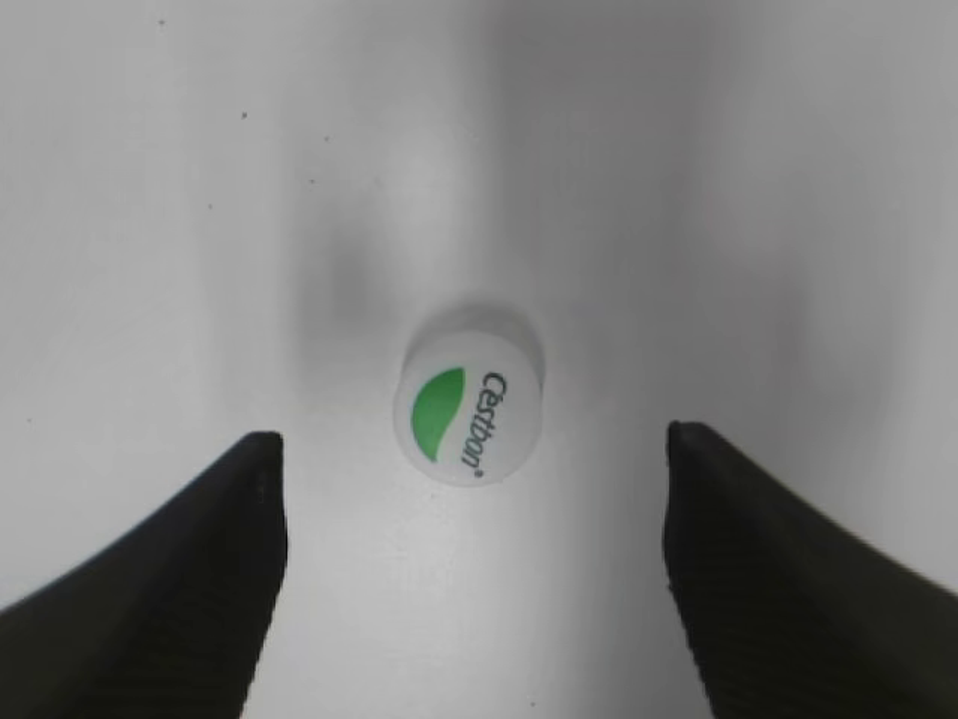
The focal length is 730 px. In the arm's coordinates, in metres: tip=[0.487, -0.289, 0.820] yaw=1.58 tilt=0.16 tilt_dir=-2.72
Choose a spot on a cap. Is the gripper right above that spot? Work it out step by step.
Cap: pixel (466, 408)
Where the gripper would land: (481, 416)
Gap right in the image ≈ -0.003 m
Gap up in the image ≈ 0.002 m
Image right, in the arm's axes = (cos(yaw), sin(yaw)) = (cos(1.58), sin(1.58)) = (-0.009, 1.000)
Image up, in the arm's axes = (-sin(yaw), cos(yaw)) = (-1.000, -0.009)
Move = gap right × image right + gap up × image up = -0.003 × (-0.009, 1.000) + 0.002 × (-1.000, -0.009) = (-0.002, -0.003) m
New position = tip + move = (0.487, -0.289) + (-0.002, -0.003) = (0.485, -0.292) m
Distance to move = √((-0.002)² + (-0.003)²) = 0.004 m
Lined up (within 0.02 m)? 0.004 < 0.02, so yes
